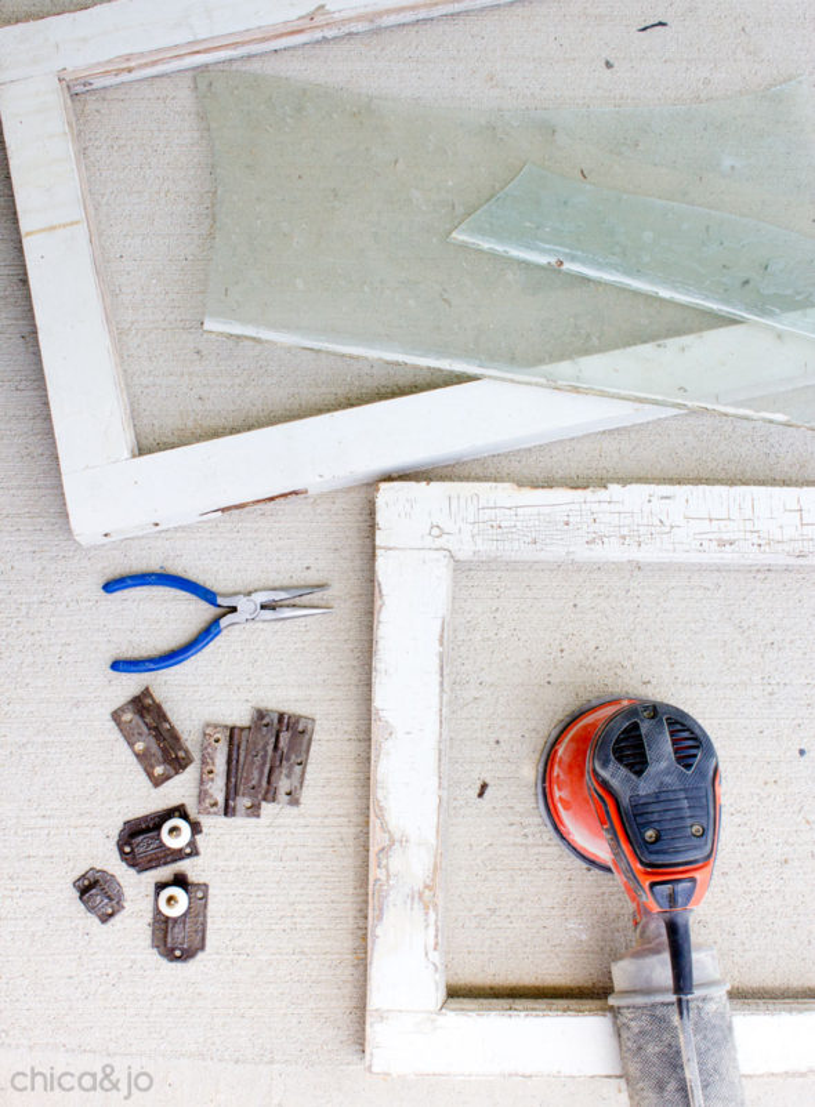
Q1. camera to the needle nose pliers distance pls
A1. Looks like 732 mm.

Q2. length the orange palm sander please
A2. It measures roughly 255 mm.

Q3. Need to know how long the needle nose pliers is before moving on.
A3. Around 159 mm long.

Q4. What's the camera's distance to the orange palm sander?
A4. Approximately 637 mm.

